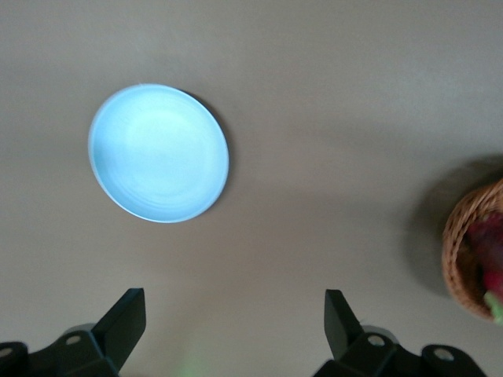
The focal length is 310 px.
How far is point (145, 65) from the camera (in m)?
0.42
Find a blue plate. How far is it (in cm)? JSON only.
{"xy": [159, 152], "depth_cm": 44.9}
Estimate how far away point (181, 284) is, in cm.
52.9
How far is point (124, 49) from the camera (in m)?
0.41
